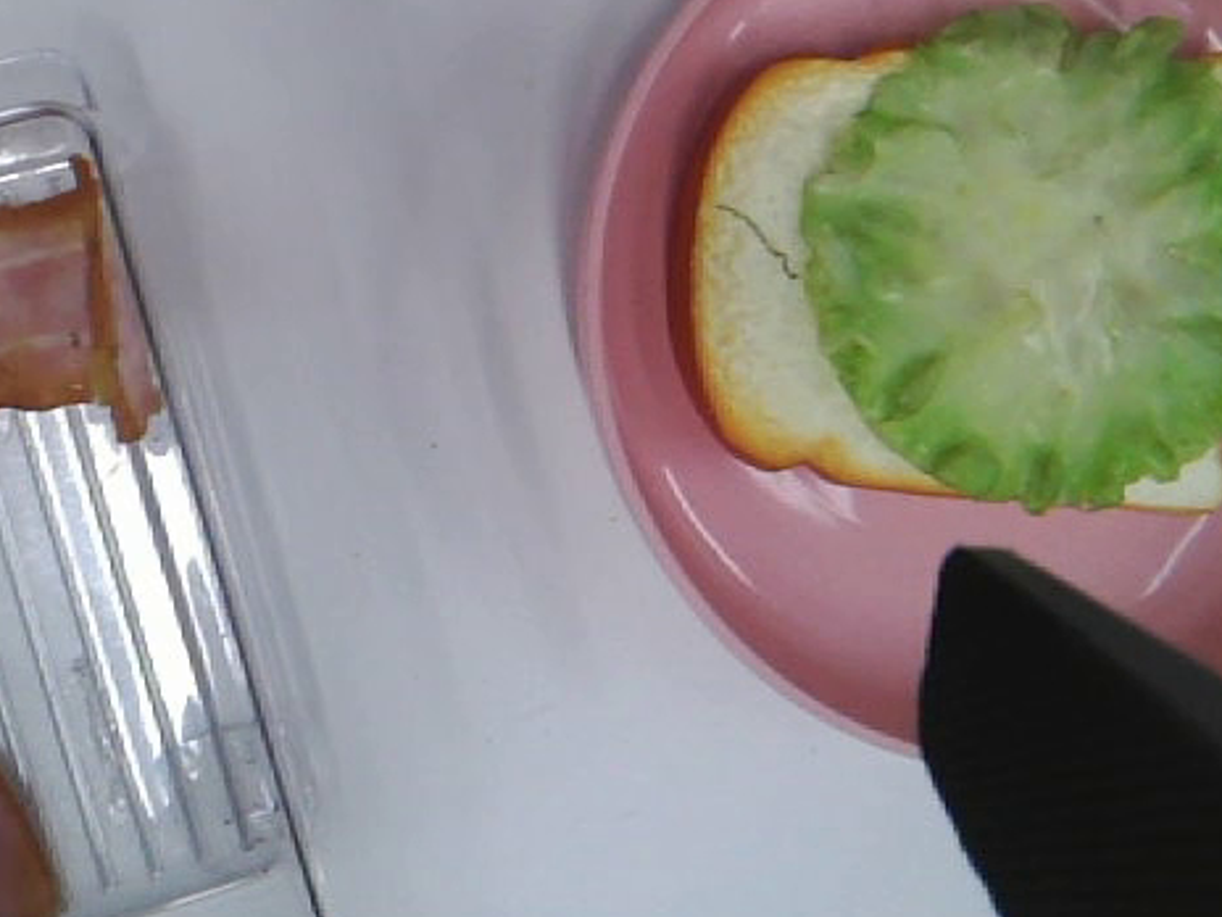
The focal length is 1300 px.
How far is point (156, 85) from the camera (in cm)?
29.9
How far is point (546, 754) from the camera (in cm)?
31.7
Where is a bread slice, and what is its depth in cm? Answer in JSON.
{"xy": [783, 409], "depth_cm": 29.5}
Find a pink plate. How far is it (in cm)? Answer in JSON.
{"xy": [812, 573], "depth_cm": 31.6}
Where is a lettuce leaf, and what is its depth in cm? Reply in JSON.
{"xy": [1038, 212], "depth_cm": 29.6}
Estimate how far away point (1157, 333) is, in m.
0.30
